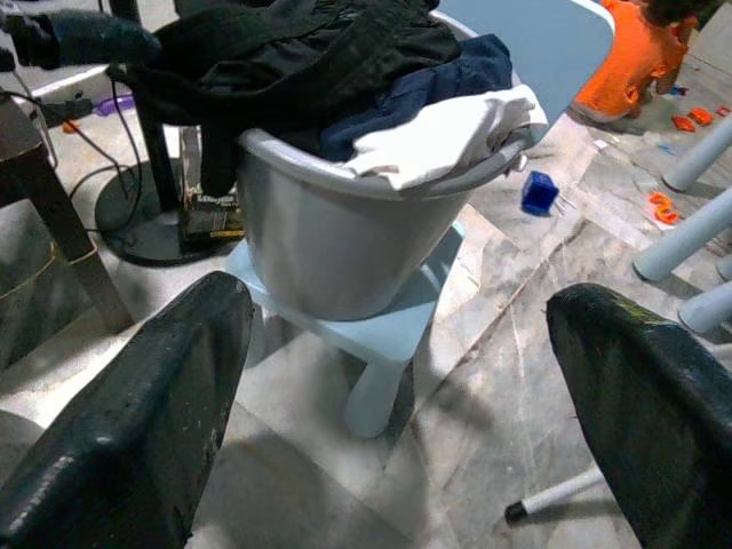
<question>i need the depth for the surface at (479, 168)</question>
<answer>377 millimeters</answer>
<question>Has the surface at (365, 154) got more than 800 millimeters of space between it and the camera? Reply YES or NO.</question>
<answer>NO</answer>
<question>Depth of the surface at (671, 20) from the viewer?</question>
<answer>1185 millimeters</answer>
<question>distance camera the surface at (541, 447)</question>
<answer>850 millimeters</answer>
